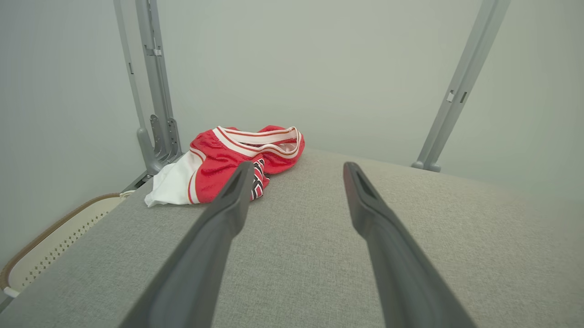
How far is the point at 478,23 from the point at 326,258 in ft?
2.340

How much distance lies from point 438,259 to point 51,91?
768 mm

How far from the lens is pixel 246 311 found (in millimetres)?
211

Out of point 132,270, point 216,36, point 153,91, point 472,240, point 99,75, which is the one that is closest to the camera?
point 132,270

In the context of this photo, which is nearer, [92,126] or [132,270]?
[132,270]

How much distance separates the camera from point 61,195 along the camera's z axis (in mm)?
489

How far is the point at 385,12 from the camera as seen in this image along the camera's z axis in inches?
22.77

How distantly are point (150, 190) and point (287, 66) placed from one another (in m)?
0.526

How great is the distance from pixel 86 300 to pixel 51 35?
542mm

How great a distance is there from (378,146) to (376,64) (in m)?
0.269

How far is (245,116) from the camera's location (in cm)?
79.5

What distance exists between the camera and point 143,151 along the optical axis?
2.413 feet

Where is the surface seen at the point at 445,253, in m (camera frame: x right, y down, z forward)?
(0.201, 0.125, 0.280)

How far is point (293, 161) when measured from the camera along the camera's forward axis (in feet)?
1.317

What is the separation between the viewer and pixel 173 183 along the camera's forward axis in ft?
1.058

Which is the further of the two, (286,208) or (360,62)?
(360,62)

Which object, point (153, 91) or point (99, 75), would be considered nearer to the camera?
point (99, 75)

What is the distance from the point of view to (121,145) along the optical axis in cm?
64.8

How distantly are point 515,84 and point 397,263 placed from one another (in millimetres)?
850

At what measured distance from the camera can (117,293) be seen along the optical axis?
0.691 feet

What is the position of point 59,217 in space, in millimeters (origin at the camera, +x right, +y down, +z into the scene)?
(-543, 141, 489)

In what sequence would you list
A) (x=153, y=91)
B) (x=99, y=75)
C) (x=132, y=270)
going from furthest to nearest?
(x=153, y=91) → (x=99, y=75) → (x=132, y=270)

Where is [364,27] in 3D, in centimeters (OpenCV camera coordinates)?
(20.4, -36.0, 60.4)
